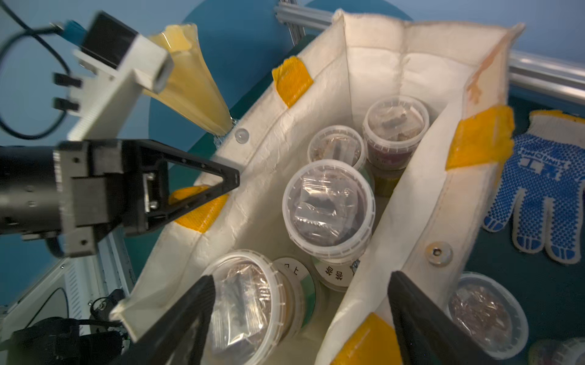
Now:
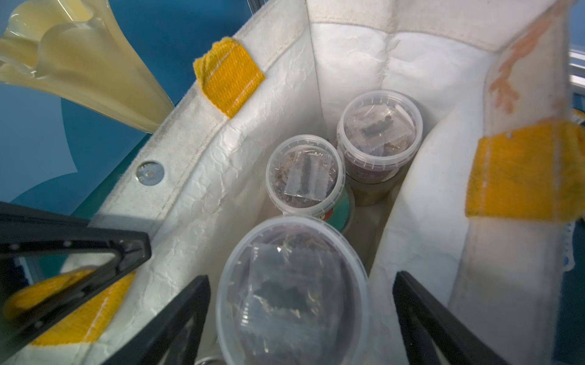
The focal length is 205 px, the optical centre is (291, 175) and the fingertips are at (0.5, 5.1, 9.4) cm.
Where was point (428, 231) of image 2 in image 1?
[420, 186]
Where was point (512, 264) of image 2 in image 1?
[466, 193]
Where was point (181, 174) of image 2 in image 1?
[257, 140]
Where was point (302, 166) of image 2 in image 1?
[334, 148]
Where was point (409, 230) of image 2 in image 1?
[409, 187]
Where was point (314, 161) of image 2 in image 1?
[344, 145]
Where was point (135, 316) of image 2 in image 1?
[222, 226]
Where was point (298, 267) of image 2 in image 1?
[331, 189]
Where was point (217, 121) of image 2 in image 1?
[281, 109]
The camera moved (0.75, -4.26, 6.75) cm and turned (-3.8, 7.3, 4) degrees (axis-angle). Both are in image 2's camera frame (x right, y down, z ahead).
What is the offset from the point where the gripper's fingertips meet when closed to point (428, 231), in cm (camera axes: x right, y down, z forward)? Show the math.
Match in image 1: (420, 186)
Lens distortion: small
With the camera's turn undone = (420, 186) rotated by (3.8, -7.3, -4) degrees = (386, 165)
Shift in y = 165 - 231 = -66 px
Pixels from centre = 165 - 175 = -10 px
Depth = (focal length * move down - pixels from centre * move ahead) / shift = (205 * (-4.26) - (-10) * 6.75) / (-66) = (-873.3 - (-67.5)) / (-66) = -805.8 / (-66) = 12.2 cm
Right of the camera ~ 8.2 cm
Down from the camera ~ 3.1 cm
From the fingertips = (right, down, depth) - fingertips = (8.2, 3.1, 12.2) - (0.5, 5.1, 9.4) = (7.7, -2.0, 2.8) cm
Is that point where the fingertips would close? no
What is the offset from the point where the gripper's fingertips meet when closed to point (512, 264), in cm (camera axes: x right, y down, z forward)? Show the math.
Match in image 1: (466, 193)
Lens distortion: small
With the camera's turn undone = (466, 193) rotated by (3.8, -7.3, -4) degrees = (425, 168)
Shift in y = 168 - 264 = -96 px
Pixels from centre = 168 - 175 = -7 px
Depth = (focal length * move down - pixels from centre * move ahead) / shift = (205 * (-4.26) - (-7) * 6.75) / (-96) = (-873.3 - (-47.25)) / (-96) = -826.05 / (-96) = 8.6 cm
Right of the camera ~ 9.3 cm
Down from the camera ~ 3.5 cm
From the fingertips = (right, down, depth) - fingertips = (9.3, 3.5, 8.6) - (0.5, 5.1, 9.4) = (8.8, -1.6, -0.8) cm
Is that point where the fingertips would close? no
